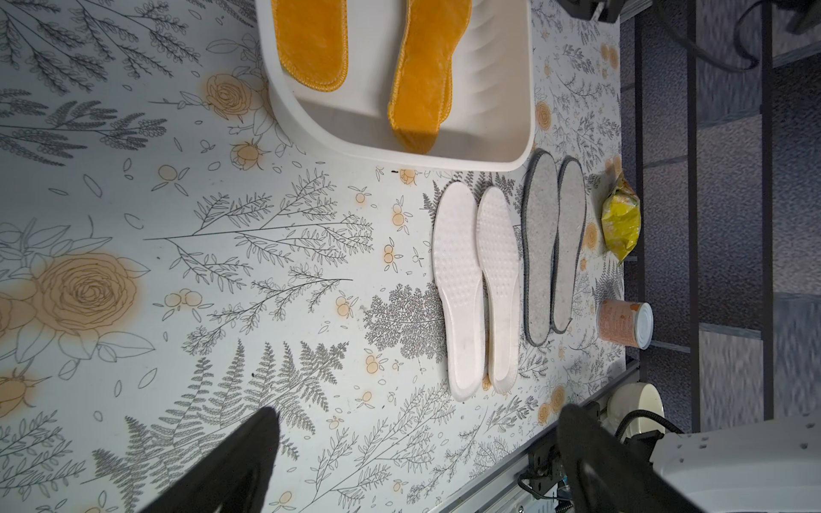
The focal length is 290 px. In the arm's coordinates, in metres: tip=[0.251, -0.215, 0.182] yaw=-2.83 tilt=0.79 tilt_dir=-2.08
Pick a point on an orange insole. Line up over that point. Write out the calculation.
Orange insole: at (437, 22)
Going straight down, the gripper lands at: (290, 331)
Error right in the picture ≈ 0.123 m
Error up in the picture ≈ 0.272 m
Picture right, in the arm's axes = (cos(yaw), sin(yaw)) = (cos(-2.83), sin(-2.83)) = (-0.952, -0.307)
Picture up, in the arm's axes = (-sin(yaw), cos(yaw)) = (0.307, -0.952)
Move = error right × picture right + error up × picture up = 0.123 × (-0.952, -0.307) + 0.272 × (0.307, -0.952) = (-0.034, -0.297) m
Target = tip + move = (0.251, -0.215) + (-0.034, -0.297) = (0.217, -0.512) m
Distance to move = √((-0.034)² + (-0.297)²) = 0.299 m
Lined up before moving (within 0.02 m)? 0.299 ≥ 0.02, so no
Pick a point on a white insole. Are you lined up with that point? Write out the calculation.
White insole: at (457, 273)
Going straight down, the gripper lands at: (290, 331)
Error right in the picture ≈ 0.170 m
Error up in the picture ≈ 0.041 m
Picture right, in the arm's axes = (cos(yaw), sin(yaw)) = (cos(-2.83), sin(-2.83)) = (-0.952, -0.307)
Picture up, in the arm's axes = (-sin(yaw), cos(yaw)) = (0.307, -0.952)
Move = error right × picture right + error up × picture up = 0.170 × (-0.952, -0.307) + 0.041 × (0.307, -0.952) = (-0.149, -0.091) m
Target = tip + move = (0.251, -0.215) + (-0.149, -0.091) = (0.102, -0.306) m
Distance to move = √((-0.149)² + (-0.091)²) = 0.175 m
Lined up (within 0.02 m)? 0.175 ≥ 0.02, so no
